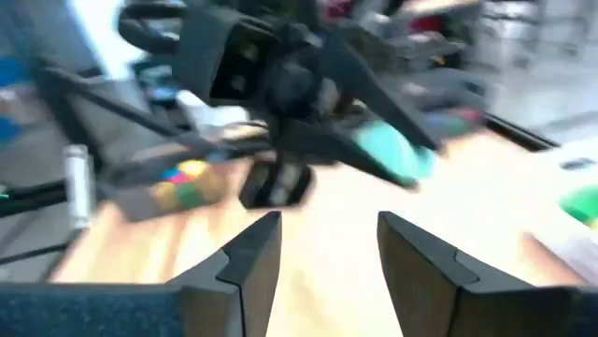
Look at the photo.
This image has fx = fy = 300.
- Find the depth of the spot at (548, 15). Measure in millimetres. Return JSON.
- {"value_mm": 3273}
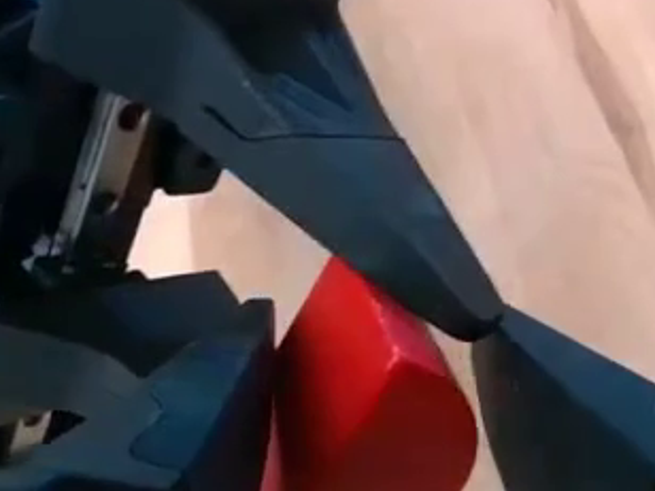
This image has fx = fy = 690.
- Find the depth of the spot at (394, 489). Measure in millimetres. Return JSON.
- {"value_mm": 88}
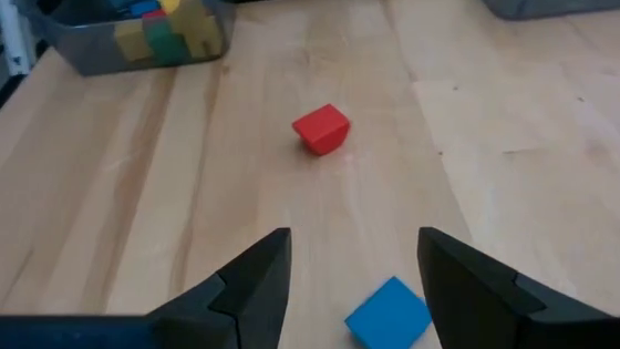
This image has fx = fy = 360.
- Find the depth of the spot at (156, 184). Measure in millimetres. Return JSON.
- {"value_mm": 290}
